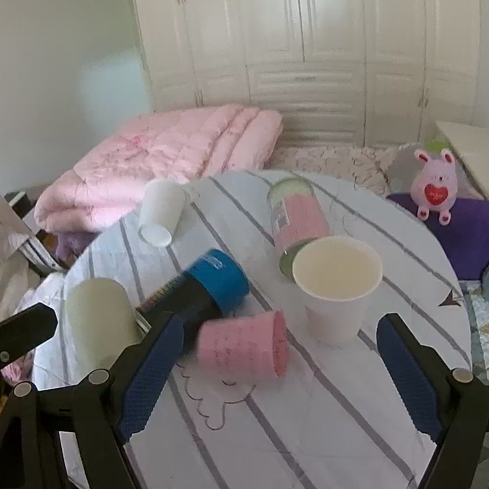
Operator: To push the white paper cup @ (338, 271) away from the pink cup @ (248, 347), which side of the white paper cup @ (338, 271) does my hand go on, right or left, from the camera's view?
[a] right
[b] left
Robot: [b]
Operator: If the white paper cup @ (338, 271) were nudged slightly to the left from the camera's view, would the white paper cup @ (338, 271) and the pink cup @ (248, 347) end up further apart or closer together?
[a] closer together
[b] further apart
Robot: [a]
